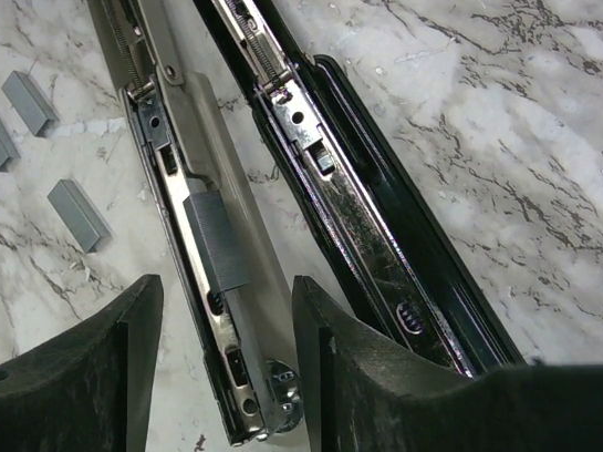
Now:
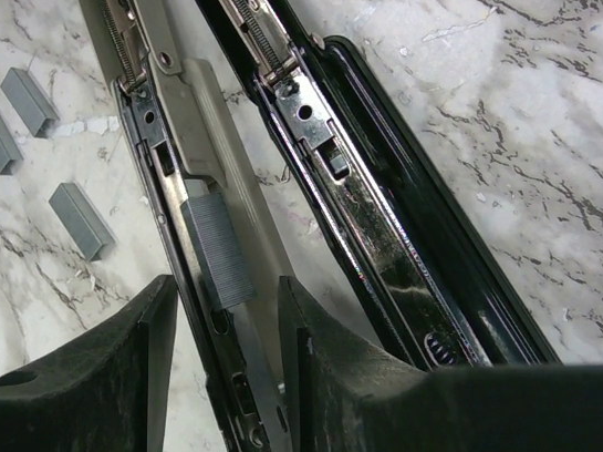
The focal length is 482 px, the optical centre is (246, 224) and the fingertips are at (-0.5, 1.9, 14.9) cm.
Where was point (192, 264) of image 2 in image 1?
[191, 253]
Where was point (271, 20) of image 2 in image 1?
[267, 39]
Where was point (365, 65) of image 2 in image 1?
[347, 81]
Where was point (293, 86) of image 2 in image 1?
[287, 95]
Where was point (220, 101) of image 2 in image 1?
[215, 109]
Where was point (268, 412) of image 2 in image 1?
[257, 380]
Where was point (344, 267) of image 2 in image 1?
[326, 252]
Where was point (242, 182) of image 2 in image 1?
[235, 181]
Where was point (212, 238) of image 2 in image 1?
[212, 230]
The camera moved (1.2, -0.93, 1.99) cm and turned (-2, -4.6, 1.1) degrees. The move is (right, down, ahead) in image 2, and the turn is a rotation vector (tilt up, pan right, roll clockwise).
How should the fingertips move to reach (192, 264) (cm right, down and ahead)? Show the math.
Match in image 1: (191, 253)
Lens distortion: small
With the camera's turn undone = (191, 253) rotated by (2, 4.6, -1.1) degrees = (230, 237)
Shift in x = 230 - 192 = 38 px
Pixels from centre = 230 - 246 = -16 px
Depth = (focal length · move right - pixels from centre · move ahead) / shift = (482 · 1.2 - (-16) · 1.99) / 38 = (578.4 - (-31.84)) / 38 = 610.24 / 38 = 16.1 cm
Right of the camera = (x - centre x) · depth / focal length = (192 - 246) · 16.1 / 482 = -1.8 cm
Down from the camera = (y - centre y) · depth / focal length = (264 - 224) · 16.1 / 482 = 1.3 cm
From the fingertips = (right, down, depth) - fingertips = (-1.8, 1.3, 16.1) - (-0.5, 1.9, 14.9) = (-1.3, -0.6, 1.2) cm
Between the fingers? maybe
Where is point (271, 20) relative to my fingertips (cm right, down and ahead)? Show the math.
Match in image 1: (267, 39)
Lens distortion: small
With the camera's turn undone = (267, 39) rotated by (2, 4.6, -1.1) degrees = (303, 17)
Shift in x = 303 - 271 = 32 px
Pixels from centre = 303 - 246 = 57 px
Depth = (focal length · move right - pixels from centre · move ahead) / shift = (482 · 1.2 - 57 · 1.99) / 32 = (578.4 - 113.43) / 32 = 464.97 / 32 = 14.5 cm
Right of the camera = (x - centre x) · depth / focal length = (271 - 246) · 14.5 / 482 = 0.8 cm
Down from the camera = (y - centre y) · depth / focal length = (20 - 224) · 14.5 / 482 = -6.1 cm
From the fingertips = (right, down, depth) - fingertips = (0.8, -6.1, 14.5) - (-0.5, 1.9, 14.9) = (1.3, -8.0, -0.4) cm
Between the fingers? no
